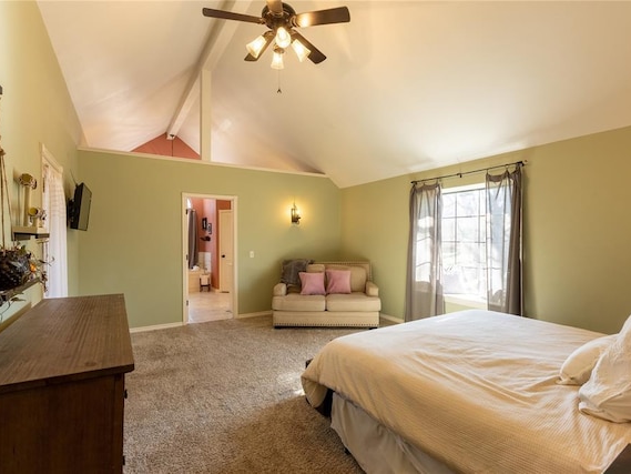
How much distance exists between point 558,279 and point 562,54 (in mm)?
2068

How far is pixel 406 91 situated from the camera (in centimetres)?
339

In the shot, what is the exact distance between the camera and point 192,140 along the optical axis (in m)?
7.08

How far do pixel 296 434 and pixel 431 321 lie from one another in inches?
52.0

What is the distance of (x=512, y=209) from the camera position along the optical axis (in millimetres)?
3518

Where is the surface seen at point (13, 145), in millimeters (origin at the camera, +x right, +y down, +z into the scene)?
(-1642, -495, 1733)

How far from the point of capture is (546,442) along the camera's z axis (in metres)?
1.09

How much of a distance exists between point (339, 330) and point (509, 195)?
2.76 m

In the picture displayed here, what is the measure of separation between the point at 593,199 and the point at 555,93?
105cm

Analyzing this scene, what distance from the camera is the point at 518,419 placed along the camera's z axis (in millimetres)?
1200

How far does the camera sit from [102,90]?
379 cm

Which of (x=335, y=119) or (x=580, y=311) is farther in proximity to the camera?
(x=335, y=119)

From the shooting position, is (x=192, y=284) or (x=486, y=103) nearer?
(x=486, y=103)

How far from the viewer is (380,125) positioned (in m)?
4.10

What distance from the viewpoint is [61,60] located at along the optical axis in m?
2.84

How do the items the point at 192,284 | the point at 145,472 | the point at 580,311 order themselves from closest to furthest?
the point at 145,472, the point at 580,311, the point at 192,284

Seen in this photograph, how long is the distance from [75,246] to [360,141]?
399 centimetres

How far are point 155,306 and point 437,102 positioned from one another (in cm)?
453

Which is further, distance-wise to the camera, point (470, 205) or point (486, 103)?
point (470, 205)

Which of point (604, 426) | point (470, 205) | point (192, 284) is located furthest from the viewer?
point (192, 284)

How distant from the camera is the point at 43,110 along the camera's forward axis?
7.85ft

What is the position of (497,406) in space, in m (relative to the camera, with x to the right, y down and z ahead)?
(0.73, 0.68, 1.29)

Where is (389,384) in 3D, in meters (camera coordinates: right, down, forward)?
(0.37, 0.74, 1.61)
